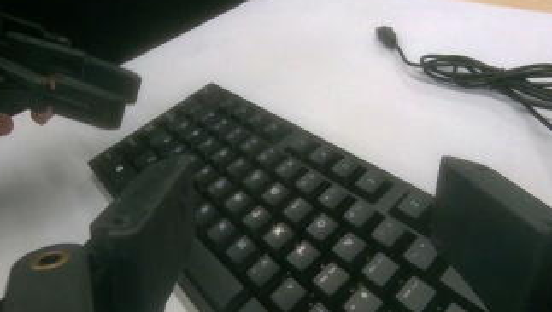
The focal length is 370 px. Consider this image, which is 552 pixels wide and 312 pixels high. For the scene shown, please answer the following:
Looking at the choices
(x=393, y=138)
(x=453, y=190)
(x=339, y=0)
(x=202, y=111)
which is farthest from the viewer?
(x=339, y=0)

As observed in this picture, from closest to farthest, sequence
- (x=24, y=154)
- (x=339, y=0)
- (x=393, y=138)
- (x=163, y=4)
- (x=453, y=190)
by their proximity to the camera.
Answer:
(x=453, y=190), (x=393, y=138), (x=24, y=154), (x=339, y=0), (x=163, y=4)

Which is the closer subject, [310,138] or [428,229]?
[428,229]

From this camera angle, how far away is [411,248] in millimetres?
175

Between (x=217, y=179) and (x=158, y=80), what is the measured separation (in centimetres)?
20.4

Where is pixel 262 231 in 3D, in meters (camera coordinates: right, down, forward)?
(-0.007, 0.041, 0.203)

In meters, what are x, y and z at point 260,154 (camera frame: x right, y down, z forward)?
(-0.010, -0.001, 0.244)

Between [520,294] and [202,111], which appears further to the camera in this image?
[202,111]

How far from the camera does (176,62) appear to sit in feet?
1.374

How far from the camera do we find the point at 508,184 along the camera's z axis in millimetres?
82

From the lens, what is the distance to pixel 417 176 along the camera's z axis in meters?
0.235

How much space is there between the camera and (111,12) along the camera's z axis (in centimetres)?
51.5

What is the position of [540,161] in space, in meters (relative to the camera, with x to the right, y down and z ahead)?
(0.162, 0.003, 0.224)

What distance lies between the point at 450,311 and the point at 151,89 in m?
0.335

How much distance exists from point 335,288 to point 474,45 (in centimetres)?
27.2

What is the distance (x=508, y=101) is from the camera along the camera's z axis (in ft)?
0.879

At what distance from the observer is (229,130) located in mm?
273

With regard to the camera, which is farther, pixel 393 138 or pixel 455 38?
pixel 455 38

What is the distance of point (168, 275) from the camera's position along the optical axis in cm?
8.0

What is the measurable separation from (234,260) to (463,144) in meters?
0.169

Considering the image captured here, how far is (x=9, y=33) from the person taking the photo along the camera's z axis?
240 mm

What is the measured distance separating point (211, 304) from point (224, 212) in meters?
0.055

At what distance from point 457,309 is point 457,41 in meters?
0.268
